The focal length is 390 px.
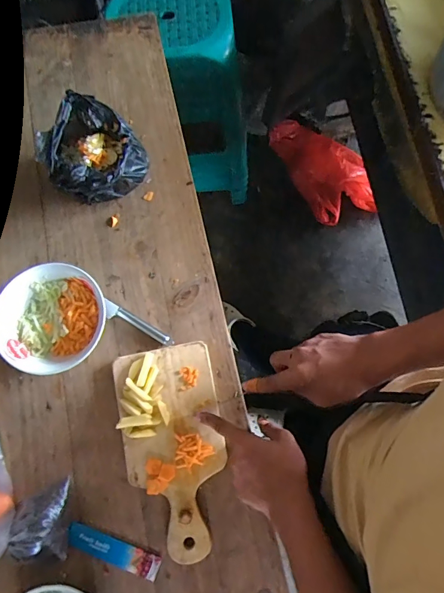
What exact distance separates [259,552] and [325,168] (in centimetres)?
132.2

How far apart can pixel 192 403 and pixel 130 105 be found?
555 mm

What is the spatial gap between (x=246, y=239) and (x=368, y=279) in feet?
1.536

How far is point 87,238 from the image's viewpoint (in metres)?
0.657

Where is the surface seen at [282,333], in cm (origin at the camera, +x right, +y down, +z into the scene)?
(21.0, 12.9, 134.5)

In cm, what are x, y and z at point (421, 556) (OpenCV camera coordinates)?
(12.0, 15.6, 23.4)

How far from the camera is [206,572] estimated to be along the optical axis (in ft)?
1.730

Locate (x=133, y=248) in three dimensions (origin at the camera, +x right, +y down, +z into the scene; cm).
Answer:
(-14.7, -7.9, 64.7)

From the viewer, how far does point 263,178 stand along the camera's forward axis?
4.900 feet

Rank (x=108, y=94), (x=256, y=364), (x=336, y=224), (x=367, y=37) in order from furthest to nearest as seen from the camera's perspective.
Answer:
(x=336, y=224) > (x=256, y=364) > (x=367, y=37) > (x=108, y=94)

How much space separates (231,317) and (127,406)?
2.670 feet

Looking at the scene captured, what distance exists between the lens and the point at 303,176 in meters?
1.498

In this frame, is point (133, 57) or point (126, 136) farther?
point (133, 57)

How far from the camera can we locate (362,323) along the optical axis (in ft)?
3.595

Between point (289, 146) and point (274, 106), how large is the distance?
0.171m

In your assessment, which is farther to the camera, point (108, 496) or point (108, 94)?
point (108, 94)

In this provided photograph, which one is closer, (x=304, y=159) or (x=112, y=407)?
(x=112, y=407)

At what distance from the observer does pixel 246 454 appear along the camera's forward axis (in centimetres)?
47.0

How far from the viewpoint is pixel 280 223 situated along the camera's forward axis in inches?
57.96

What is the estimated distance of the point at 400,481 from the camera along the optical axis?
290 millimetres

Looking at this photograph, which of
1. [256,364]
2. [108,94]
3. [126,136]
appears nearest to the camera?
[126,136]

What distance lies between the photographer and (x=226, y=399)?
580 millimetres

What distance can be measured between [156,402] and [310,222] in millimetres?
1096
